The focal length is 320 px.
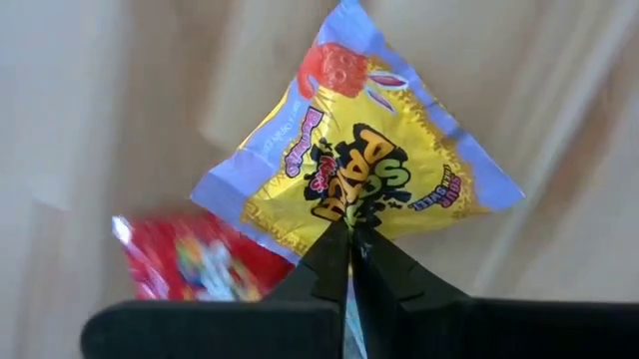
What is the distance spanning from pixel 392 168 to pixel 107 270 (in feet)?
0.42

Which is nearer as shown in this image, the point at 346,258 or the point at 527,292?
the point at 346,258

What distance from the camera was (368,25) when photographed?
0.09 metres

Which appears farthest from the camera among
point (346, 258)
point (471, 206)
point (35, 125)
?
point (35, 125)

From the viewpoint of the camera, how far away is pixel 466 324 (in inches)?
1.52

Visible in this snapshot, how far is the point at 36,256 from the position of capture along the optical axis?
0.14m

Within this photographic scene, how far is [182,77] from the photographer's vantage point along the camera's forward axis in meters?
0.12

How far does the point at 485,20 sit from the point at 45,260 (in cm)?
20.0

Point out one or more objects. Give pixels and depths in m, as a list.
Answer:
- yellow packet (364, 175): 0.097 m

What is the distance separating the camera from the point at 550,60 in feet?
0.39

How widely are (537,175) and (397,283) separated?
0.10 m

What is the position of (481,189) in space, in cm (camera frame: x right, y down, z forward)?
(5.0, 0.2, 10.1)

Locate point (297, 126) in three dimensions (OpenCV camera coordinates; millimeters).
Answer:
(-8, -17, 100)

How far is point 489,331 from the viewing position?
0.04 meters

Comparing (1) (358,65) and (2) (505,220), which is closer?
(1) (358,65)

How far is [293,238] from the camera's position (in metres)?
0.11

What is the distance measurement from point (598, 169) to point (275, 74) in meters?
0.13

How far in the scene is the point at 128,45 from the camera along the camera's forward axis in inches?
4.61
